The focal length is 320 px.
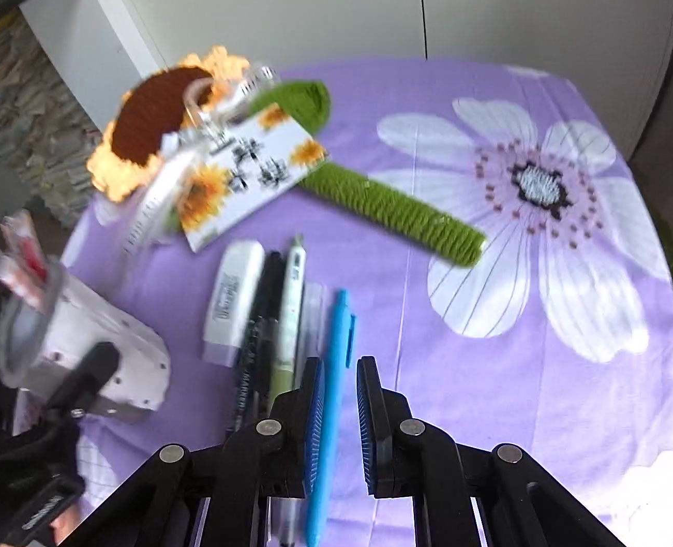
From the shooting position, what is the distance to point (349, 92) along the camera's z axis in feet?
0.927

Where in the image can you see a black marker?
[257,323]

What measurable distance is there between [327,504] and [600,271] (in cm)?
20.8

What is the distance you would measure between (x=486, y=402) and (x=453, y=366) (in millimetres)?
26

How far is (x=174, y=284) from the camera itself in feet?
0.688

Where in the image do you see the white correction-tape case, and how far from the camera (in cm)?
(234,302), 17.4 cm

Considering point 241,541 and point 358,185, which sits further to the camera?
point 358,185

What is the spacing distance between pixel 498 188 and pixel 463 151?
0.043 meters

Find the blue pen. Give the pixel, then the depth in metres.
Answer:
(332,396), 0.148 metres

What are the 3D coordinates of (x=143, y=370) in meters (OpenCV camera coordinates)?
(-0.111, 0.055, 0.152)

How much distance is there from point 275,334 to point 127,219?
0.459 feet

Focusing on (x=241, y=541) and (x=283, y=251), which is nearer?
(x=241, y=541)

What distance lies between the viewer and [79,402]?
9.9 cm

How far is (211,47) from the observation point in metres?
0.474

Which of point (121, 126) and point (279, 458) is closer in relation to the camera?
point (279, 458)

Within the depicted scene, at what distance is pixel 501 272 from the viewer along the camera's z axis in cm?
16.7

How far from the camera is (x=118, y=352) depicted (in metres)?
0.127

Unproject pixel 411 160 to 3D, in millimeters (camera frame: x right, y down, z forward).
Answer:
(55, -84, 222)

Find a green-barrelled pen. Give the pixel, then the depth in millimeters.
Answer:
(288, 318), 166 millimeters

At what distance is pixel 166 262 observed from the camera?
0.222 m

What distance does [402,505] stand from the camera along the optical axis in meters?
0.120
